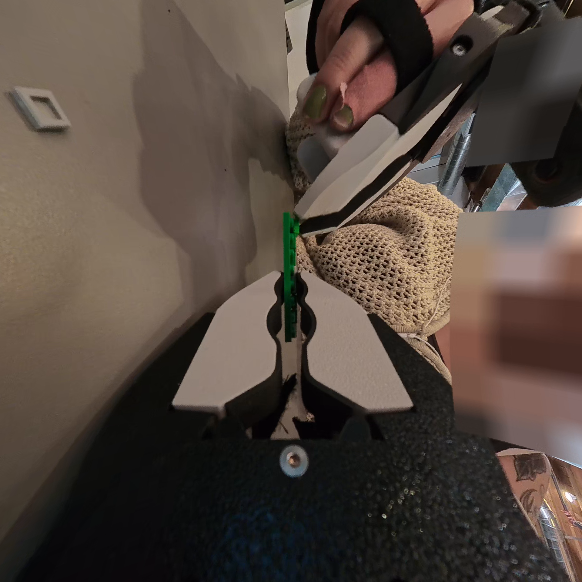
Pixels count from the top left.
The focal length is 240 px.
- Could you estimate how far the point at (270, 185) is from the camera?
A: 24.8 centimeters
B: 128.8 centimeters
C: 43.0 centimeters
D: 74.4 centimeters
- A
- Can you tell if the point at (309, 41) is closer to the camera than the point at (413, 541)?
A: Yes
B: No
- B
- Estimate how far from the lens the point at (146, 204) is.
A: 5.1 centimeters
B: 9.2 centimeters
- B
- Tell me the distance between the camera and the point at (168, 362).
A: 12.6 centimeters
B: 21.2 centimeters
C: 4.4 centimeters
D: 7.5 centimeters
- D
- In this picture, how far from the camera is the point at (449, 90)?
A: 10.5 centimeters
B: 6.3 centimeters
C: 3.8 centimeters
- A
